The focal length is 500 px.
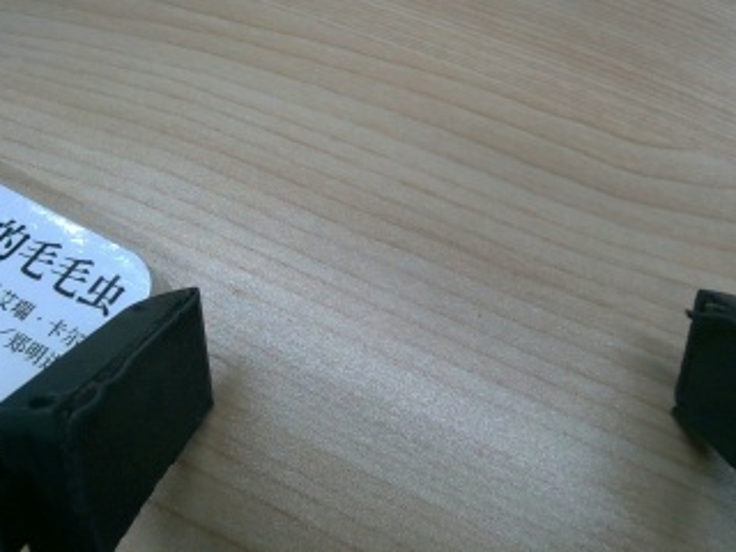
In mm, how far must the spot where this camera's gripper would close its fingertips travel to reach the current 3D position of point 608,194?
48

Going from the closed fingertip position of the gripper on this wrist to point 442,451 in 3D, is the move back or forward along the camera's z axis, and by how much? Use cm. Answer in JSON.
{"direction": "back", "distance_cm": 2.1}

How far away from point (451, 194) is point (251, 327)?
5.4 centimetres

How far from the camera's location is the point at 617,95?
12.7 cm

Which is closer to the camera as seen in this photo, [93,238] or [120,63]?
[93,238]

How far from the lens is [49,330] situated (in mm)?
95

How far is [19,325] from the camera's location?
96 millimetres

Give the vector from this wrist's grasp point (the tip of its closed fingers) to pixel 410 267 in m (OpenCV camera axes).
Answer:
(-0.006, -0.008, -0.004)

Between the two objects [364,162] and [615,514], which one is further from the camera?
[364,162]

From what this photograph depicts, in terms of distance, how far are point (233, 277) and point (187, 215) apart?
0.021 m

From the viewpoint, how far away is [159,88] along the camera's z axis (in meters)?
0.137

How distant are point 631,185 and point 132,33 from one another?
144 mm

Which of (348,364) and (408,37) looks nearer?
(348,364)

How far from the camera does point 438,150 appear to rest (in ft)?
0.400

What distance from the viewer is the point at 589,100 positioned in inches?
4.99

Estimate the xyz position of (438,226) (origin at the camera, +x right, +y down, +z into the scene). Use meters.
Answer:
(0.016, -0.011, 0.112)

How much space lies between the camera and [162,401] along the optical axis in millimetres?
70

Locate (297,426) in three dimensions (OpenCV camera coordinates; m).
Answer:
(-0.013, 0.028, 0.094)

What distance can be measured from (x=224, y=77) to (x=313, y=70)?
2.4 centimetres

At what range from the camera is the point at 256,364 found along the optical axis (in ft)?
0.329

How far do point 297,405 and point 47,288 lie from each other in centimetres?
5.3

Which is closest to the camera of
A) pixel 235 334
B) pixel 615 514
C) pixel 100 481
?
pixel 100 481

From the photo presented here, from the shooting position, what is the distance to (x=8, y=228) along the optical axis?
106mm

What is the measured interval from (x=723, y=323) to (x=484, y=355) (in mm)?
41

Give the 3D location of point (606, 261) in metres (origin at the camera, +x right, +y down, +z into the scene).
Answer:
(0.052, -0.003, 0.105)

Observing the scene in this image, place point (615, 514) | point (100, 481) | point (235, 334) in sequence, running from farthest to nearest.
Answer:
point (235, 334)
point (615, 514)
point (100, 481)

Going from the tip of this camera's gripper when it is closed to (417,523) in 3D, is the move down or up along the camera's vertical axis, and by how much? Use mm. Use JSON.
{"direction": "down", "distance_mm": 36}
